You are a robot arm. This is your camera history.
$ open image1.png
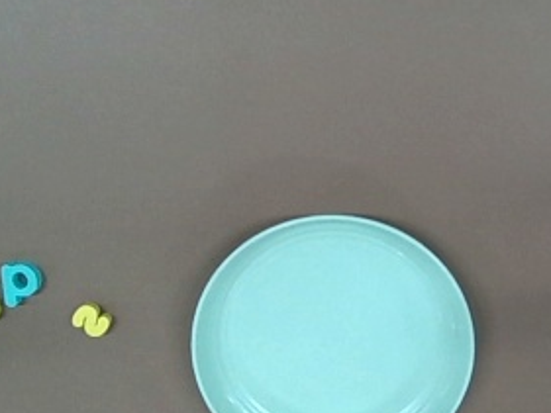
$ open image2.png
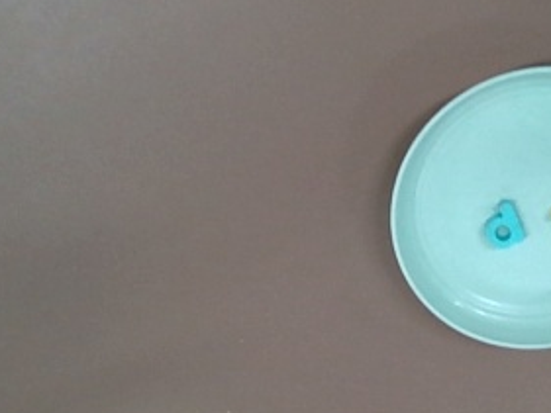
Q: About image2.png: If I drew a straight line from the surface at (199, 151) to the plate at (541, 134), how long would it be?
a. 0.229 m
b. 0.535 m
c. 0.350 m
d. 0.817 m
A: a
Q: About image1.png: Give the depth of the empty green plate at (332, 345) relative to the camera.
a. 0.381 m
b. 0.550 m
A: b
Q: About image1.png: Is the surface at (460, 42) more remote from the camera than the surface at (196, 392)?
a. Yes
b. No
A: b
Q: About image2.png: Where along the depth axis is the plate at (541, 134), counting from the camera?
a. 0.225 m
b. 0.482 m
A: b
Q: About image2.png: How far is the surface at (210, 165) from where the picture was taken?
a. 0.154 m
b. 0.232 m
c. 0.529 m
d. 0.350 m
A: c
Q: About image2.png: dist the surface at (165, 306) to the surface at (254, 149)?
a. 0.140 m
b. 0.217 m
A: a
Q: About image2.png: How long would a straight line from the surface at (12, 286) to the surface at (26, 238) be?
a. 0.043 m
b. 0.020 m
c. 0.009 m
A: a
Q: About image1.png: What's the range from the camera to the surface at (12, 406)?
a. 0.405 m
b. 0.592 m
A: b
